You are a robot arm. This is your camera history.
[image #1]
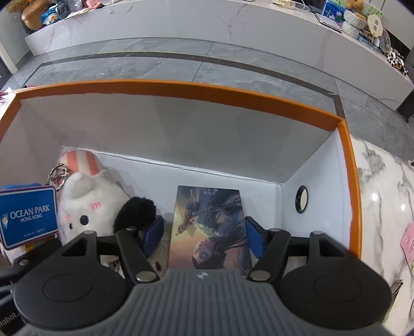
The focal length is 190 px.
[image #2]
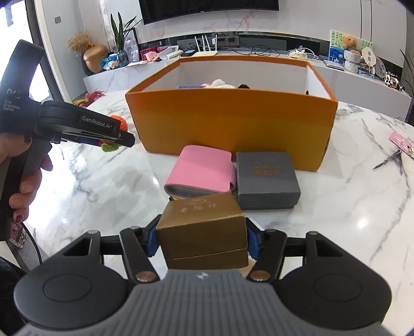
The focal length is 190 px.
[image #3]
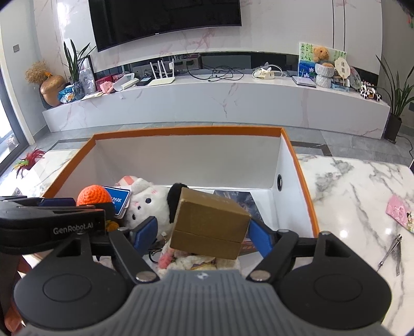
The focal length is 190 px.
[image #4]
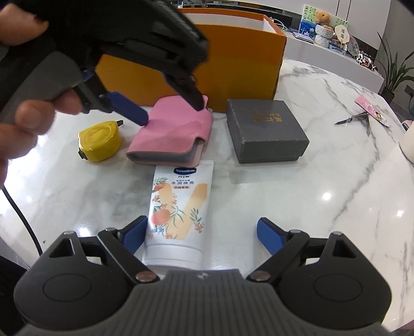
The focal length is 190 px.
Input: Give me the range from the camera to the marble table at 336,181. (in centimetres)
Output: 18.7
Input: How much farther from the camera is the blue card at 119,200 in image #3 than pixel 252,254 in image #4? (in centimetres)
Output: 8.2
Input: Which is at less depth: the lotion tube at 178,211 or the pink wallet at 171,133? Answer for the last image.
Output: lotion tube
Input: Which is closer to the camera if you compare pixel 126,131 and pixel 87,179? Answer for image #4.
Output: pixel 87,179
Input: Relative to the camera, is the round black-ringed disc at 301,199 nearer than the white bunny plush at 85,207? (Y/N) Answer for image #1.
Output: N
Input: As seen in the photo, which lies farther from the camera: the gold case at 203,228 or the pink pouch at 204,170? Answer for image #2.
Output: pink pouch
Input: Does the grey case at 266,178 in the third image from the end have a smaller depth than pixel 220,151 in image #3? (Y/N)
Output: Y
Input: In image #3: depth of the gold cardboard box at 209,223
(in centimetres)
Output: 12.5
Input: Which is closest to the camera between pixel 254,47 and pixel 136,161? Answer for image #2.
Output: pixel 136,161
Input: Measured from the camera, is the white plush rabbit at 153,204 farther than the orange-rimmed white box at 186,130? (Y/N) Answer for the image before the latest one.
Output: N
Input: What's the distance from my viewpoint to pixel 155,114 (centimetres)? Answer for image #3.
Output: 143.5
